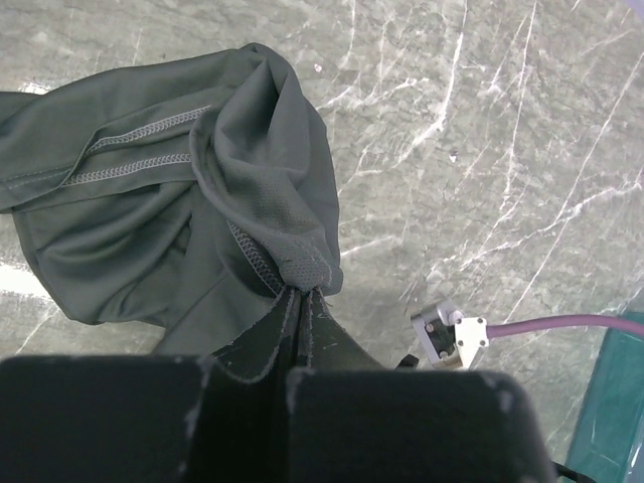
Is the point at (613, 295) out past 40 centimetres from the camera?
yes

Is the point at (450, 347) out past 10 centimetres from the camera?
yes

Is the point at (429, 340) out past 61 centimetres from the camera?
no

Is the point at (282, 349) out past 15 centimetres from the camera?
no

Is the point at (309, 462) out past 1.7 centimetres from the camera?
yes

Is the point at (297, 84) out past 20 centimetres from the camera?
yes

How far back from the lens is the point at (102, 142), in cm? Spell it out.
twenty-seven centimetres

